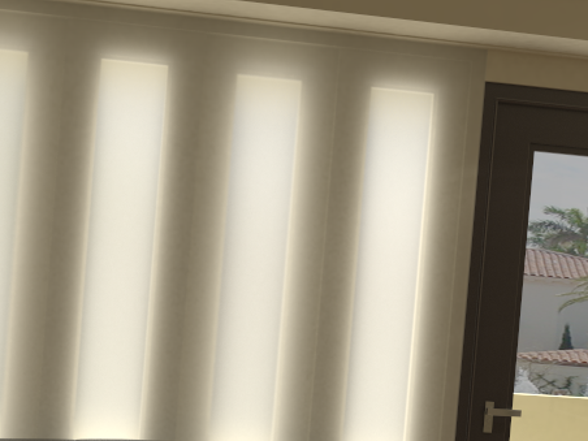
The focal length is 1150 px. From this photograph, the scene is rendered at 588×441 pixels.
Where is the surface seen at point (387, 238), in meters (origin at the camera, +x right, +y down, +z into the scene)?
(0.38, 0.08, 4.80)

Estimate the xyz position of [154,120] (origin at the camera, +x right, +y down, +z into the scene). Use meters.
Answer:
(-0.55, -0.40, 4.59)

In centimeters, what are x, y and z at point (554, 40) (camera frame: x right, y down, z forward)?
(101, -70, 479)

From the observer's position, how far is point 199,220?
15.1 ft

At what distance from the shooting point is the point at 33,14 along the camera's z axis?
177 inches

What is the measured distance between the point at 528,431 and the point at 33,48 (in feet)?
8.53

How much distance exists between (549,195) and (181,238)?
1.60 metres

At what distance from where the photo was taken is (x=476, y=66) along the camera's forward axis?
4937mm

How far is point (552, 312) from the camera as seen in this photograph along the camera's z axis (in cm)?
505

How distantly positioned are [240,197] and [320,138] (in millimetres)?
408

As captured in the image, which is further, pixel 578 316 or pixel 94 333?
pixel 578 316

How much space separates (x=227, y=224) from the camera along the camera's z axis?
183 inches

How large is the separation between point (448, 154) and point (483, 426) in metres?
1.14

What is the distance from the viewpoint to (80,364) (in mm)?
4457

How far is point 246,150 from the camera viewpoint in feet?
15.3

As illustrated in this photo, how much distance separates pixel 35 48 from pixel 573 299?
2477 millimetres

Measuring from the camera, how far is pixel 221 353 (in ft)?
15.1

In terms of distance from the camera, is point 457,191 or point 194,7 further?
point 457,191

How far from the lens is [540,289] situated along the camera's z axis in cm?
504

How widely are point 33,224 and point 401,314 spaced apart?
1.54m
